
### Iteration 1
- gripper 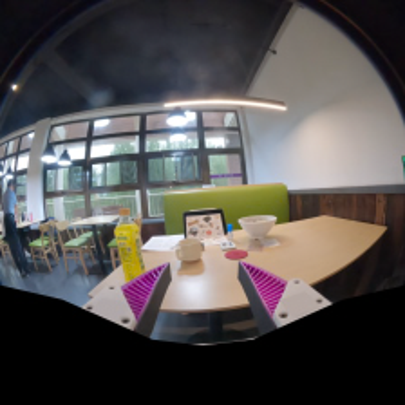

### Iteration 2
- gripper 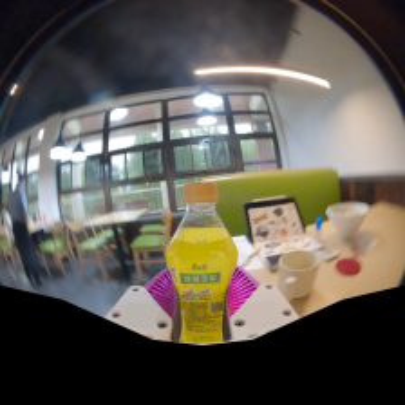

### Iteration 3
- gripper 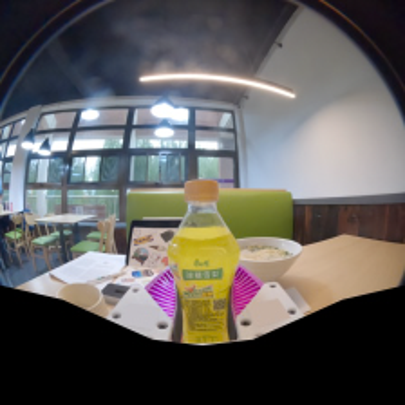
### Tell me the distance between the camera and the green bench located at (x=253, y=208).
1.18 metres

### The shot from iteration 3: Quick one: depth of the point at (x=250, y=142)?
2.77 metres

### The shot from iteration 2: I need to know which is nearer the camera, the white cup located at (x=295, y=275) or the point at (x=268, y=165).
The white cup located at (x=295, y=275)

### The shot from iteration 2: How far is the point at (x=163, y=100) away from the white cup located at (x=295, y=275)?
3.67 metres

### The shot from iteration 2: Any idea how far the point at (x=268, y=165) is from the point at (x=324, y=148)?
1.54 metres

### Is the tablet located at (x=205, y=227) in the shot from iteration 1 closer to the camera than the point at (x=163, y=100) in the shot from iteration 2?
Yes

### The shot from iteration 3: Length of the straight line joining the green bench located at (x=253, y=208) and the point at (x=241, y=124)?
2.59 metres

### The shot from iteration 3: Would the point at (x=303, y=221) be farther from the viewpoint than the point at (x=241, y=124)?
No

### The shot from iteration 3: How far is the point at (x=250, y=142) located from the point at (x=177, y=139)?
1.44 metres

